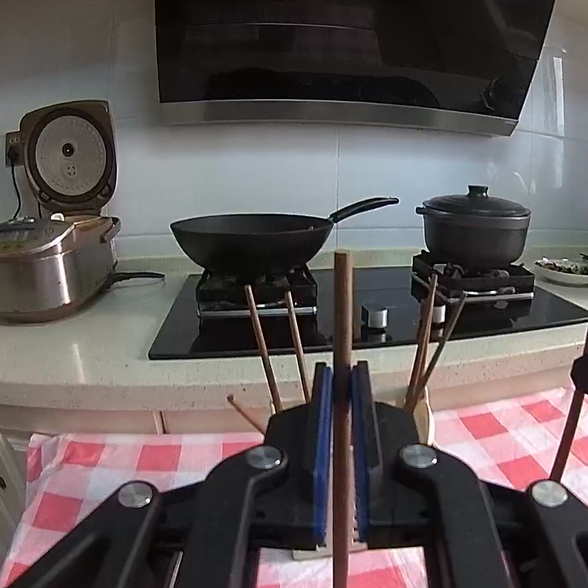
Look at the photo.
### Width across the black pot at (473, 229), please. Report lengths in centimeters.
22.3 centimeters.

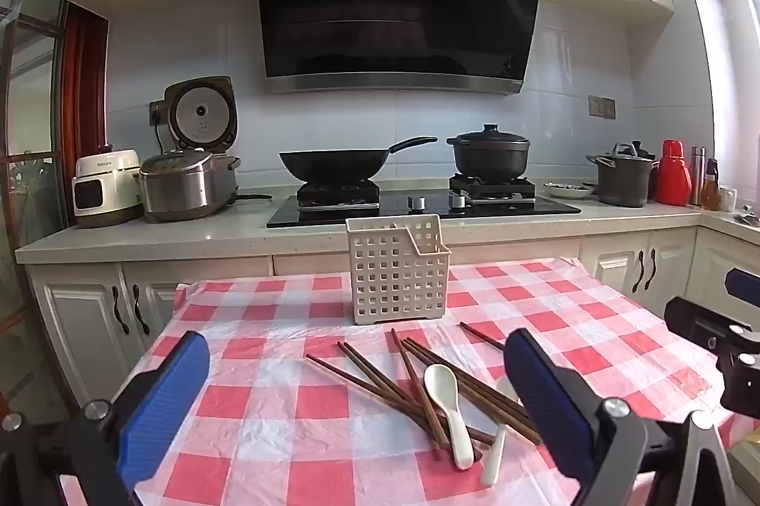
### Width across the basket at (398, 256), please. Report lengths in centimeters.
14.4 centimeters.

